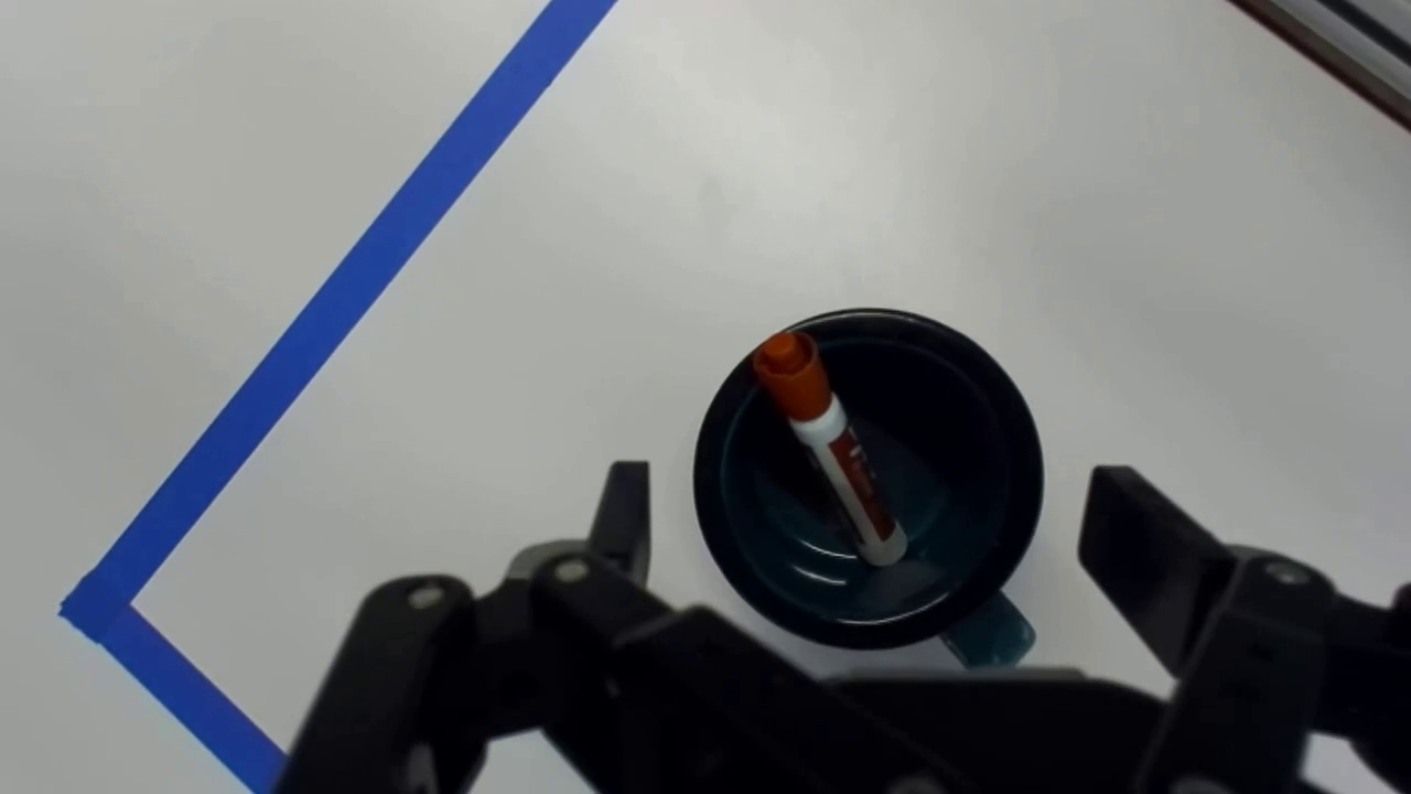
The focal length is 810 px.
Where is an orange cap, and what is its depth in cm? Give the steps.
Pixel: (790, 373)
Edges: (764, 387), (822, 367)
Size in pixels = sqrt((822 - 764)^2 + (387 - 367)^2) = 61 px
Real size: about 1.7 cm
Distance = focal length * real size / size in pixels = 810 * 1.7 / 61 = 22.6 cm
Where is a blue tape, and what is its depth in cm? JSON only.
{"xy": [95, 608], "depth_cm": 36.8}
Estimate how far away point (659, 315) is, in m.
0.340
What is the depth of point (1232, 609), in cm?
10.1
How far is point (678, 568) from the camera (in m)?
0.336
